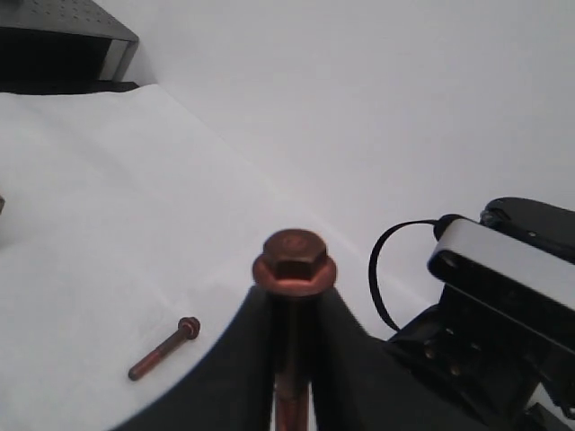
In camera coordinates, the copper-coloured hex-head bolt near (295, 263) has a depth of 95 mm.
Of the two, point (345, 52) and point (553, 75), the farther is point (345, 52).
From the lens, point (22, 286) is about 328 mm away.
